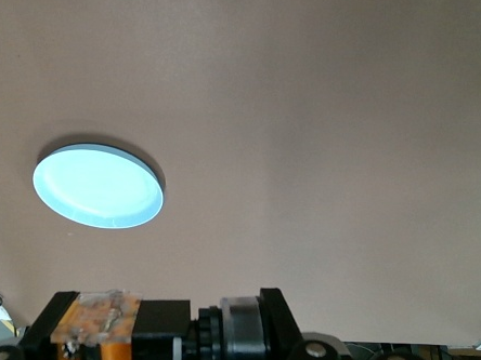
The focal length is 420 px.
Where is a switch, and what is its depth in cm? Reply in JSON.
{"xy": [112, 346], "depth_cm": 11.4}
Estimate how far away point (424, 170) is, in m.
0.55
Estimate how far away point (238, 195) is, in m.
0.61
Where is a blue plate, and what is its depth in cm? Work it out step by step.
Position in the image: (98, 186)
Opposite edges: (34, 173), (163, 199)
Apparent span = sqrt((163 - 34)^2 + (199 - 173)^2) = 132 px
Real span: about 18.5 cm
Distance from the camera = focal length * real span / apparent span = 420 * 18.5 / 132 = 58.9 cm
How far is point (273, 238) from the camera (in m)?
0.69
